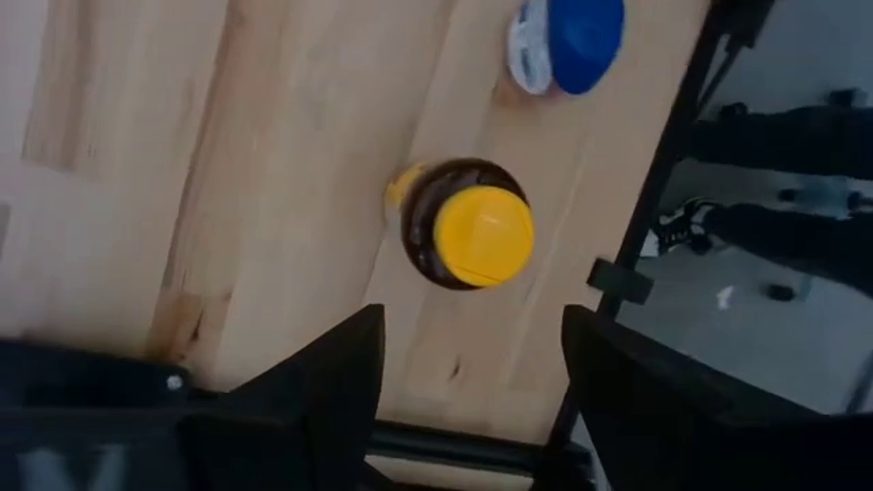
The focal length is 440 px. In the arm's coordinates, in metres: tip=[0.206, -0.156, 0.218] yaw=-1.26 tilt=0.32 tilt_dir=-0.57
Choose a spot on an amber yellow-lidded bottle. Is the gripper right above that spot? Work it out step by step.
Amber yellow-lidded bottle: at (464, 237)
Where the gripper would land: (377, 232)
Offset right in the picture ≈ 0.025 m
Offset up in the picture ≈ 0.011 m
Picture right, in the arm's axes = (cos(yaw), sin(yaw)) = (cos(-1.26), sin(-1.26)) = (0.306, -0.952)
Picture up, in the arm's axes = (-sin(yaw), cos(yaw)) = (0.952, 0.306)
Move = offset right * picture right + offset up * picture up = 0.025 * (0.306, -0.952) + 0.011 * (0.952, 0.306) = (0.018, -0.020) m
Goal = tip + move = (0.206, -0.156) + (0.018, -0.020) = (0.224, -0.176) m
Length of the move = sqrt(0.018^2 + (-0.020)^2) = 0.027 m
Lined up (within 0.02 m)? 0.027 >= 0.02, so no
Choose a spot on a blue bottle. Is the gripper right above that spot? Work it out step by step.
Blue bottle: at (566, 42)
Where the gripper would land: (377, 232)
Offset right in the picture ≈ 0.097 m
Offset up in the picture ≈ 0.114 m
Picture right, in the arm's axes = (cos(yaw), sin(yaw)) = (cos(-1.26), sin(-1.26)) = (0.306, -0.952)
Picture up, in the arm's axes = (-sin(yaw), cos(yaw)) = (0.952, 0.306)
Move = offset right * picture right + offset up * picture up = 0.097 * (0.306, -0.952) + 0.114 * (0.952, 0.306) = (0.138, -0.057) m
Goal = tip + move = (0.206, -0.156) + (0.138, -0.057) = (0.344, -0.213) m
Length of the move = sqrt(0.138^2 + (-0.057)^2) = 0.149 m
Lined up (within 0.02 m)? 0.149 >= 0.02, so no
